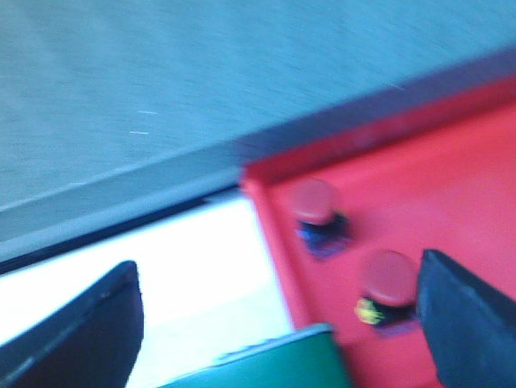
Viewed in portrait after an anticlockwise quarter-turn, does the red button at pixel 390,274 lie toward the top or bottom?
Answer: Top.
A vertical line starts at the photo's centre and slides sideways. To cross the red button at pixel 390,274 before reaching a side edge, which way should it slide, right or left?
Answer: Right.
